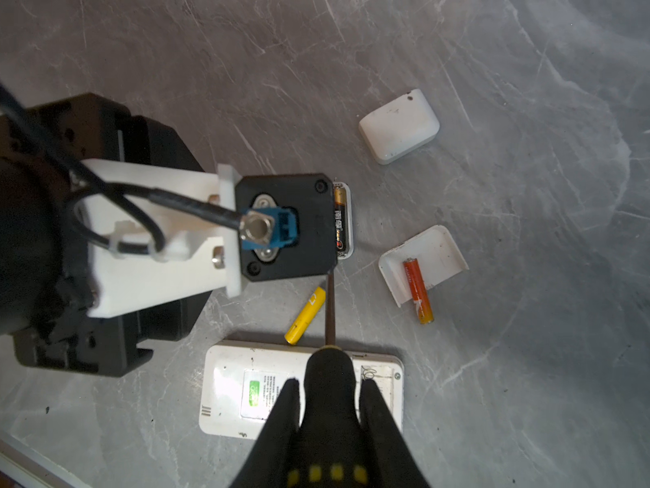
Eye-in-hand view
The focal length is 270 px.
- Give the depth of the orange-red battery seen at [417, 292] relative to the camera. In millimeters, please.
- Along the camera's viewing axis, the orange-red battery seen at [417, 292] is 192 mm out.
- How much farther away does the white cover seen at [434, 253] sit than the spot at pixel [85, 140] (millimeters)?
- From the viewpoint, the white cover seen at [434, 253] is farther than the spot at pixel [85, 140] by approximately 96 mm.
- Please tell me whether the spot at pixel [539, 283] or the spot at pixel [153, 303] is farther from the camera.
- Of the spot at pixel [539, 283] and the spot at pixel [153, 303], the camera is farther from the spot at pixel [539, 283].
